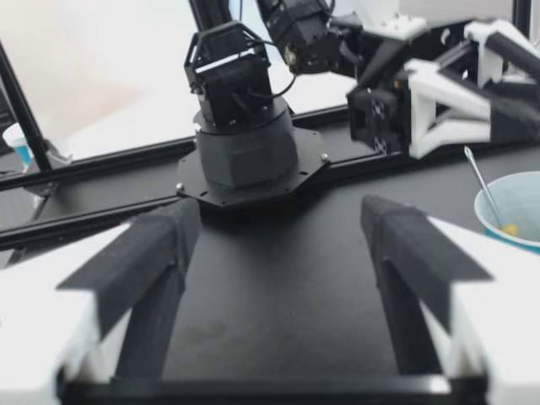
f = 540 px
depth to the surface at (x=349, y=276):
529 mm
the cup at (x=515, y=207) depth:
433 mm
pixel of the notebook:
notebook not found
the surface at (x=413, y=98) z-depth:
335 mm
